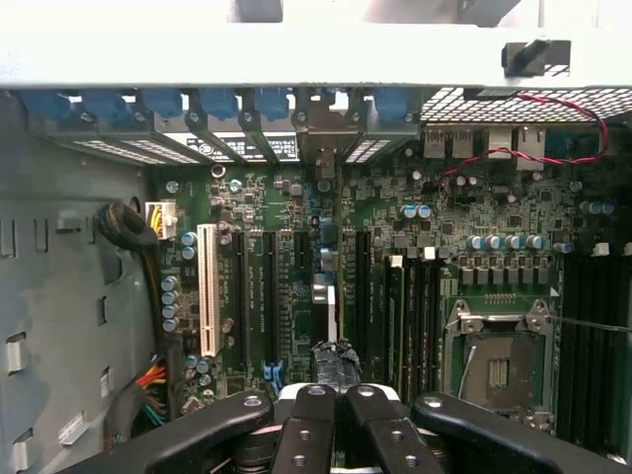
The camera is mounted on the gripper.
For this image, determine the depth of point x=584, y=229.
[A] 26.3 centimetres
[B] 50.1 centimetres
A
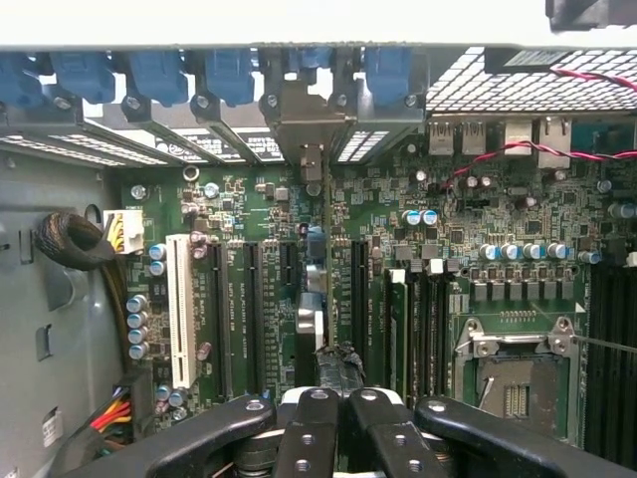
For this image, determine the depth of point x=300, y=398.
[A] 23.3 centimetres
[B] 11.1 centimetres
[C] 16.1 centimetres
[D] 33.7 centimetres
B
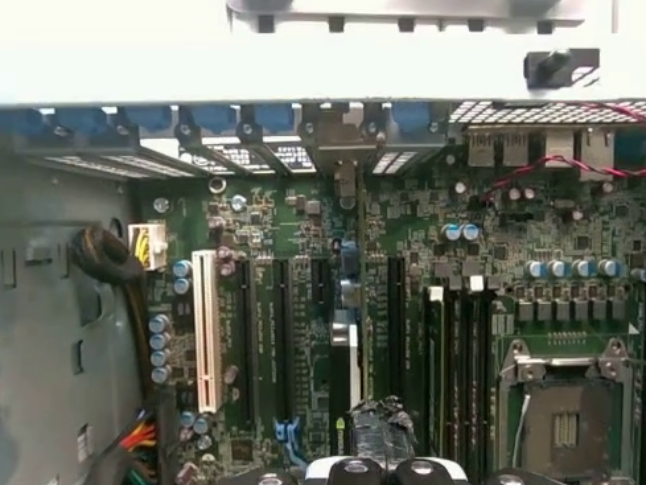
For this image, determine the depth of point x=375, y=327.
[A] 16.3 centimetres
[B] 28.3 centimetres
B
